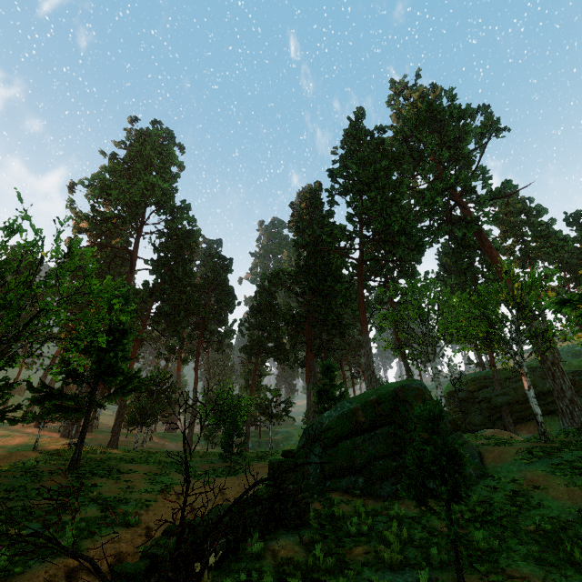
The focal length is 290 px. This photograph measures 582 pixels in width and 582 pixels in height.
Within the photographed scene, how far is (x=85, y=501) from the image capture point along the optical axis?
40.6 ft

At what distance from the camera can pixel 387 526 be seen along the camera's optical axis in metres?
8.74

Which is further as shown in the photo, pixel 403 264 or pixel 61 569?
pixel 403 264

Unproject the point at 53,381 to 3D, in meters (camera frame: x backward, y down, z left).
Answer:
(-44.91, 13.96, 36.70)

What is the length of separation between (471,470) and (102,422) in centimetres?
7308

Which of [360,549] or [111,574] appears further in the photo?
[360,549]

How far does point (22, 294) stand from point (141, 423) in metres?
28.4

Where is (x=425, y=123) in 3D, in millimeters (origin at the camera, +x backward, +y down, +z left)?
(-34000, -19603, -15672)

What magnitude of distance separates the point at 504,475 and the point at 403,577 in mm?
9107

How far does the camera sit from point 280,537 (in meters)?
8.45

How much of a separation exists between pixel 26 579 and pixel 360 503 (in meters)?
9.77

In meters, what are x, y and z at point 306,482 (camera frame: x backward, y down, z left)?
(-10.05, 6.61, -0.55)

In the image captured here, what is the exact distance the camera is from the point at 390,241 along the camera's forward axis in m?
40.7

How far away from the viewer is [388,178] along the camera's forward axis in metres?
38.5

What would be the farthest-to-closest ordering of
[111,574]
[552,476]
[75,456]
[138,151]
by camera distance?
1. [138,151]
2. [75,456]
3. [552,476]
4. [111,574]

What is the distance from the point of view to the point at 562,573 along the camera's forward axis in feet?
21.6

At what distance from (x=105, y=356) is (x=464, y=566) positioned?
20.3 m

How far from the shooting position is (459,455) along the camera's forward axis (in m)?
6.25

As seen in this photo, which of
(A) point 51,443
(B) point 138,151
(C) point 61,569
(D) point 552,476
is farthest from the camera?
(B) point 138,151

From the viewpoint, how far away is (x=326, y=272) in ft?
119

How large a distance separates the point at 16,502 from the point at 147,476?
583cm

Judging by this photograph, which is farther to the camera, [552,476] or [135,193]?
[135,193]

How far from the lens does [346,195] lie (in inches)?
1497
